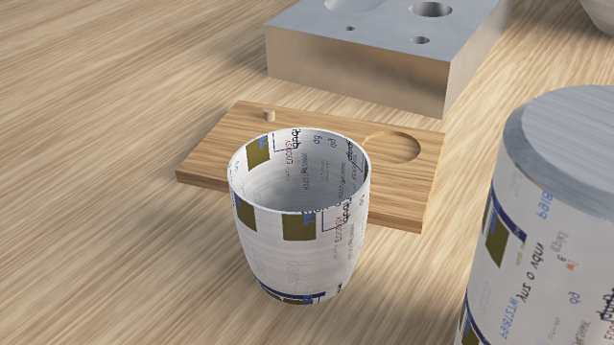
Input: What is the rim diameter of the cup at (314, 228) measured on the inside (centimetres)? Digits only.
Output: 6.0
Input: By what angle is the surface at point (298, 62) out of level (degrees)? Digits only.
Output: 90
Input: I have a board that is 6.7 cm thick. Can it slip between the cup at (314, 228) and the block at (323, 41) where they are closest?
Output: yes
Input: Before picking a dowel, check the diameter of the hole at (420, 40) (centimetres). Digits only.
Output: 1.3
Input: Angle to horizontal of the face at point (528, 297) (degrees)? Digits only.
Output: 90
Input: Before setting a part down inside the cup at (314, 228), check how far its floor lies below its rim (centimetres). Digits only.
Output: 5.5
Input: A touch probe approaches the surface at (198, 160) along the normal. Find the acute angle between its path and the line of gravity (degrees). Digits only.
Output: 0
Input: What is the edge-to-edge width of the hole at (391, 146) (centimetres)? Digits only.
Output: 3.7
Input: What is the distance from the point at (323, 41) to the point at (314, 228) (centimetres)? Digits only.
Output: 21.5
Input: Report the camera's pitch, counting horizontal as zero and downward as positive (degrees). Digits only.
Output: 37
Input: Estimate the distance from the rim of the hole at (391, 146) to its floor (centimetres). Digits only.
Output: 0.3
